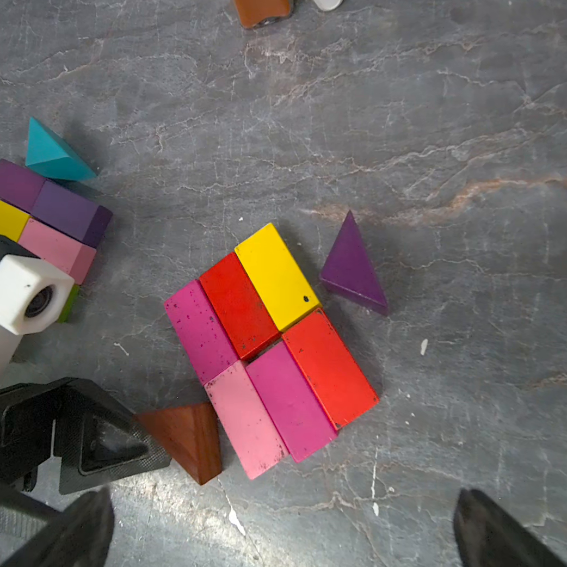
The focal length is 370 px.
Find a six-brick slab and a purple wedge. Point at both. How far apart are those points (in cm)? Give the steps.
Six-brick slab: at (269, 348), depth ≈ 23.5 cm
Purple wedge: at (355, 268), depth ≈ 20.3 cm
Gap across the image ≈ 6.7 cm
Depth gap = 23.5 − 20.3 = 3.2 cm
Straight-line distance = √(gap across the image² + depth gap²) = √(6.7² + 3.2²) = 7.4 cm
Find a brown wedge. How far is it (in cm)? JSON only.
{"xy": [186, 439], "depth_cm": 21.1}
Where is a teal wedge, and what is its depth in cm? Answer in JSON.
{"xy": [51, 151], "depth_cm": 27.6}
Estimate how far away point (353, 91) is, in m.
0.25
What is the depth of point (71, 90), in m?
0.32
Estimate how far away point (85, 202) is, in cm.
27.8
